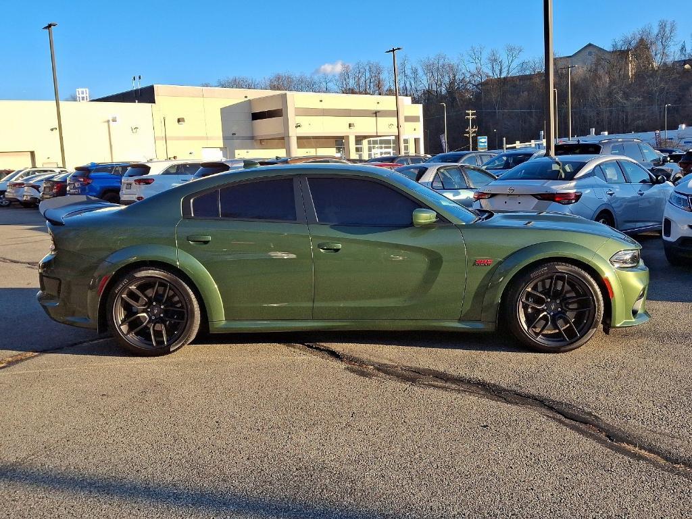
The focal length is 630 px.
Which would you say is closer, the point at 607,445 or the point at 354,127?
the point at 607,445

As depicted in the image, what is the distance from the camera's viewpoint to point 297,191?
5219 millimetres

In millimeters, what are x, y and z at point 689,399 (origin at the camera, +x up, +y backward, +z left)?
(-877, -3971, -2150)

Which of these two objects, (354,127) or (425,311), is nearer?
(425,311)

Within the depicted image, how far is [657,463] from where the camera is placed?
125 inches

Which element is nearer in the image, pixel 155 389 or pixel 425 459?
pixel 425 459

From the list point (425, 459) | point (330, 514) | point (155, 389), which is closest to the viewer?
point (330, 514)

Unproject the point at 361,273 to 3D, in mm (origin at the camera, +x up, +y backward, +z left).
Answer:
(-109, -4980, -119)

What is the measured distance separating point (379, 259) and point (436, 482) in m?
2.19

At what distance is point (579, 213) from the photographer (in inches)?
368

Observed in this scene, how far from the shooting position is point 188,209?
523cm

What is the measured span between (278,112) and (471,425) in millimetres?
55319

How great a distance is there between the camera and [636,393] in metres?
4.10

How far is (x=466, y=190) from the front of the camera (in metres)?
13.2

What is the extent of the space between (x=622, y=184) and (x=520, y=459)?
8.02m

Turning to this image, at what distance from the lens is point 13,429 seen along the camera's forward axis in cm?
387

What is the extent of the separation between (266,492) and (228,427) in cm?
84

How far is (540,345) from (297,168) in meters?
2.43

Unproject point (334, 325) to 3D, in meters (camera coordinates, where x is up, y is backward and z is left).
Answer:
(-0.53, -5.10, 0.09)

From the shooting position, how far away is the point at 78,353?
5430mm

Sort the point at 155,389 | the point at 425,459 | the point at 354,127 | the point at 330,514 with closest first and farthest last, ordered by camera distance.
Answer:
the point at 330,514
the point at 425,459
the point at 155,389
the point at 354,127

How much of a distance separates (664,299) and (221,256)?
4.66 meters

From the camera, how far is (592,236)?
16.6 feet
